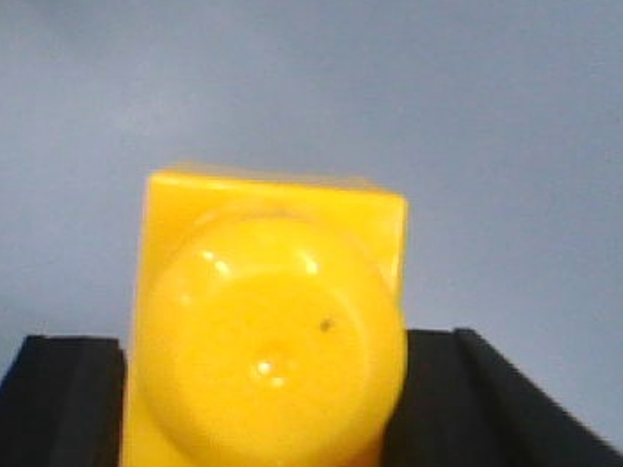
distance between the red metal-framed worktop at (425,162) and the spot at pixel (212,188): Not in this picture
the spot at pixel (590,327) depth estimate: 1.118 m
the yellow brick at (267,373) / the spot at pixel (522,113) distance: 1.085 m
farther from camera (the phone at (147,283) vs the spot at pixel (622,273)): Not in the image
